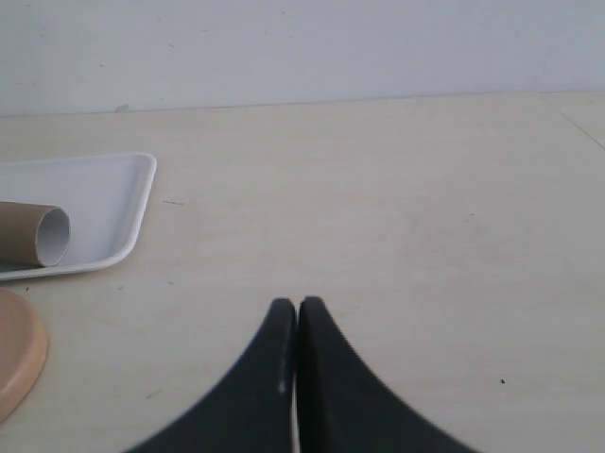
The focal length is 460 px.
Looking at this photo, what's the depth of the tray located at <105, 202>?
Roughly 19.2 in.
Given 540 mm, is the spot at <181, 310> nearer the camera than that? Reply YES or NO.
YES.
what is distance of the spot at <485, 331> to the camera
Roughly 13.2 in.
